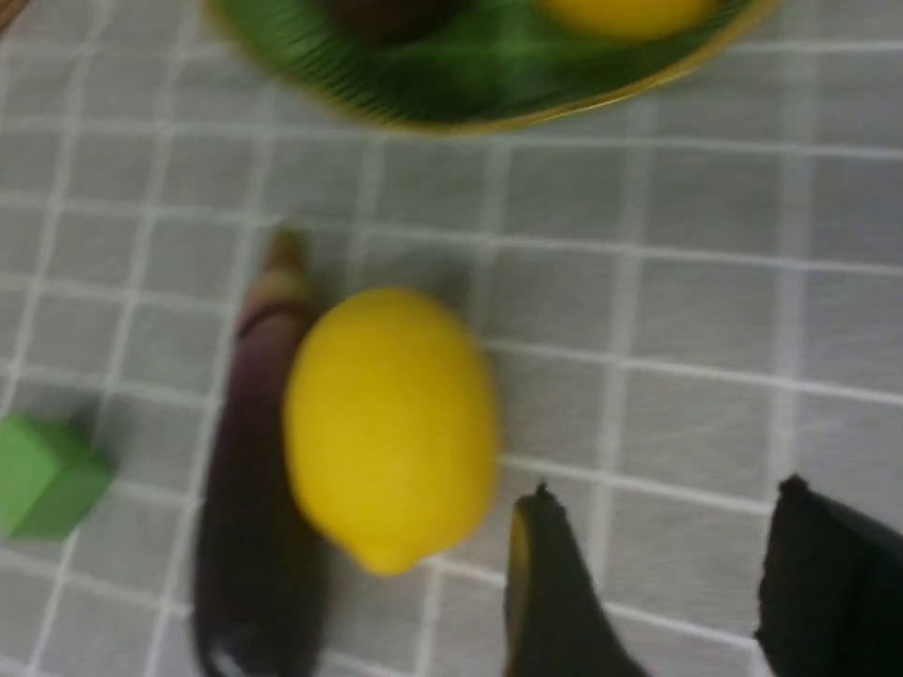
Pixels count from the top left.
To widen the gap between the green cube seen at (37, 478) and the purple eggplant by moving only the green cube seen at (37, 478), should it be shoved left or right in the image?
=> Left
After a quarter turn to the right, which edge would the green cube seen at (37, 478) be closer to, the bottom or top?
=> Top
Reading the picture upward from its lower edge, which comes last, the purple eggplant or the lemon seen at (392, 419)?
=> The lemon
